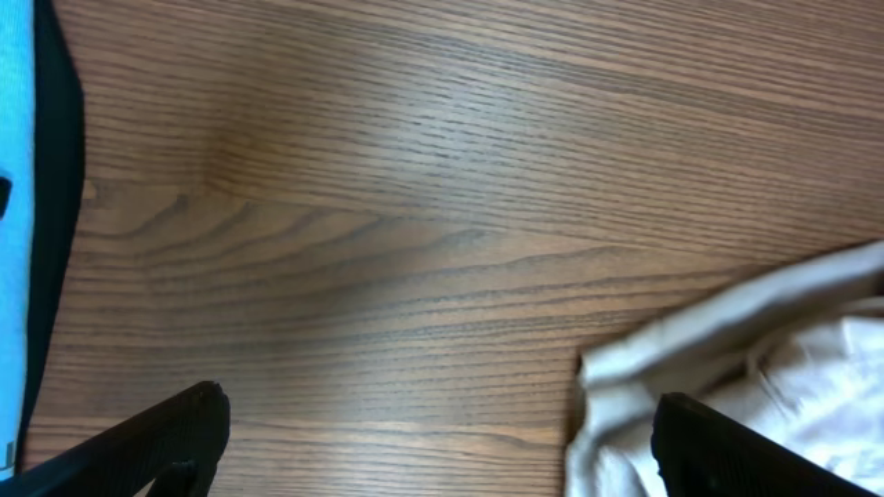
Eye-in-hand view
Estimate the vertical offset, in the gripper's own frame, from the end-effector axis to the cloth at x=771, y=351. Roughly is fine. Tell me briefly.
Shift 4 inches down.
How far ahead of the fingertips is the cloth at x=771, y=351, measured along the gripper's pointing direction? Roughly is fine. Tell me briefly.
I'd say 6 inches.
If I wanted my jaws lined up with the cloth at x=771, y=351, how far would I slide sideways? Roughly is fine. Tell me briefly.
About 8 inches right.
